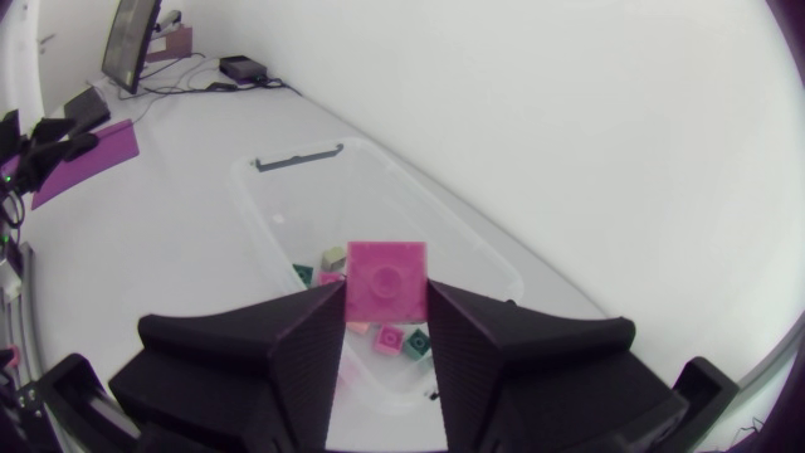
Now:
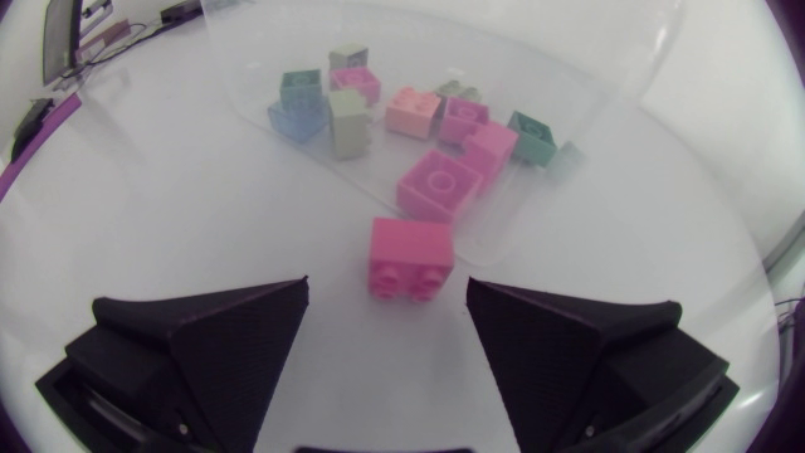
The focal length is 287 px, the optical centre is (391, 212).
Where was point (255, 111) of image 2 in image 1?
[273, 278]
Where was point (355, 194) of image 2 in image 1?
hidden
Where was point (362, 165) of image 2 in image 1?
hidden
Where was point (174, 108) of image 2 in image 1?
[221, 242]
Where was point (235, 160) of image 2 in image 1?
hidden
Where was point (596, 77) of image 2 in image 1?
[550, 259]
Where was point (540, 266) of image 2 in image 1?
[383, 413]
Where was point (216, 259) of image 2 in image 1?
hidden
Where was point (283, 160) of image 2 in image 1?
hidden
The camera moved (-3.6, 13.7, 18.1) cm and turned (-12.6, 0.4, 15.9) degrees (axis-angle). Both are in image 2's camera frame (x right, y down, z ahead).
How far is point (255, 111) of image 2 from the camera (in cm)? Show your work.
In image 1: (273, 278)
Lens distortion: too large to triangulate
Depth by eye ≈ 20.8 cm
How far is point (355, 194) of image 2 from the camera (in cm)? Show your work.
In image 1: hidden, so can't triangulate
Depth by eye ≈ 16.0 cm
